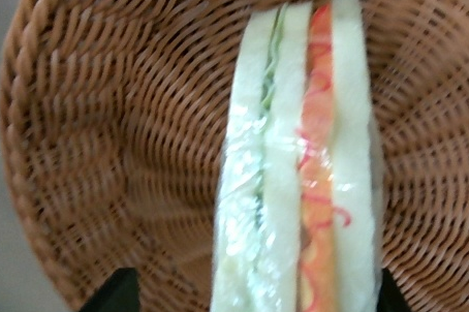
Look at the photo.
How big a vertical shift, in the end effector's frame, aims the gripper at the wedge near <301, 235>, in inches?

Up by 1.2 inches

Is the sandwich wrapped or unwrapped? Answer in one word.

Wrapped

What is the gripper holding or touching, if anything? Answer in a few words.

A packaged sandwich

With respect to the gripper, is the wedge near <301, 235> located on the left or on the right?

Right

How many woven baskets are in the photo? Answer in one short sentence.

There is one woven basket.

